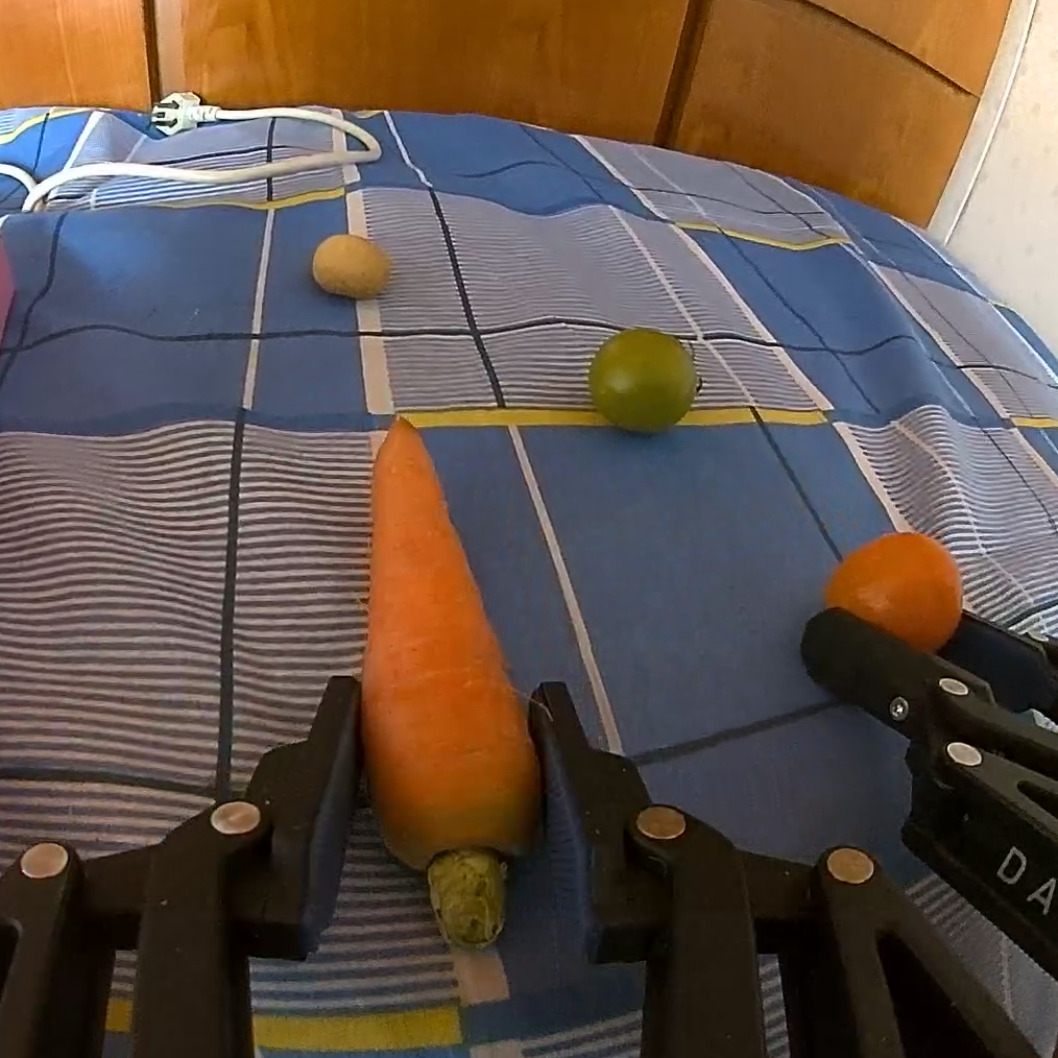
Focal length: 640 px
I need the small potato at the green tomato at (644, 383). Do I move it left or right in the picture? right
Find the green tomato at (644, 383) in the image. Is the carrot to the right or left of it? left
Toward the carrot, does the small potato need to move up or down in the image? down
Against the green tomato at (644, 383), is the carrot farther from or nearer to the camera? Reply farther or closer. closer
